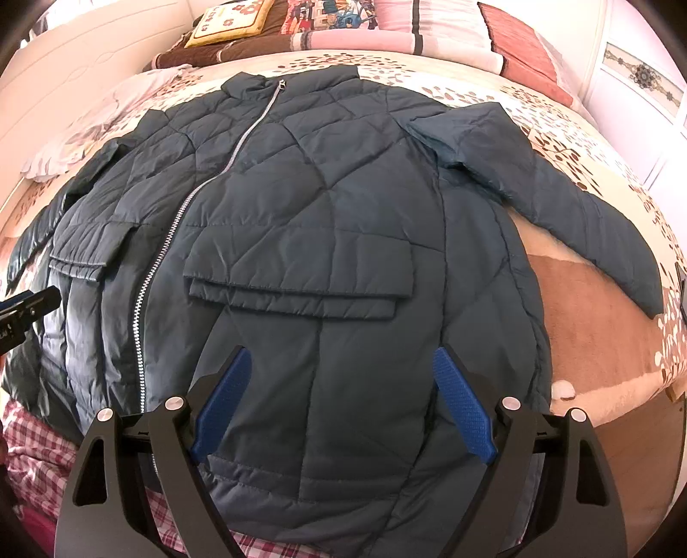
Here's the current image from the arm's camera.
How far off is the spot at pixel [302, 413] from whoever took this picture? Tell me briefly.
About 126 millimetres.
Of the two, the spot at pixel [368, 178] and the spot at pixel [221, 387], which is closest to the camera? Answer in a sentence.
The closer one is the spot at pixel [221, 387].
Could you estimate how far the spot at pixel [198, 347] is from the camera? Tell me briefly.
140 millimetres or so.
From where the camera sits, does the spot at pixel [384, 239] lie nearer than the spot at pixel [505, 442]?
Nope
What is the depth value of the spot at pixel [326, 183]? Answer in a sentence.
I'd estimate 201 millimetres.
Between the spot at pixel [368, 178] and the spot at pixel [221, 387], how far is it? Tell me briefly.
About 186 millimetres apart.
